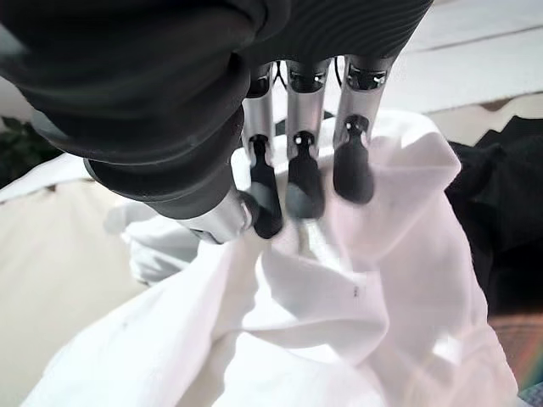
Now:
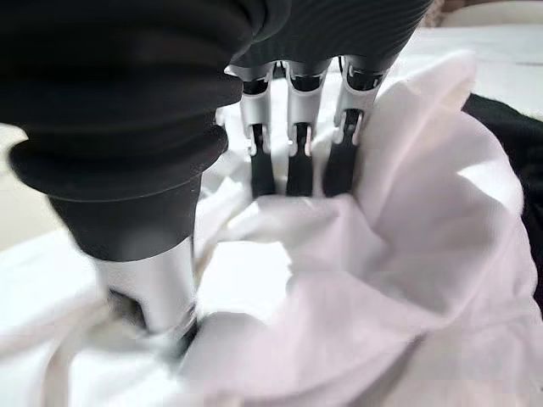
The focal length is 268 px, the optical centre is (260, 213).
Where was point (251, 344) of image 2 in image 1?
out of view
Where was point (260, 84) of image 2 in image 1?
on the gripper
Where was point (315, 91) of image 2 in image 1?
on the gripper
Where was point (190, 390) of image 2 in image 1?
out of view
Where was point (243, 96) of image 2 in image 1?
on the gripper
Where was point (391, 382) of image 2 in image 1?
out of view
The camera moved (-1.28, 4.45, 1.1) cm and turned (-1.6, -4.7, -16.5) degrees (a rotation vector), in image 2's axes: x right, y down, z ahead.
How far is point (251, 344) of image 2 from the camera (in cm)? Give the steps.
Match in image 1: out of view, so can't triangulate
Estimated depth: about 8.7 cm
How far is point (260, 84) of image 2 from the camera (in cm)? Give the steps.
Match in image 1: it moves with the camera, so can't triangulate
Estimated depth: about 11.2 cm
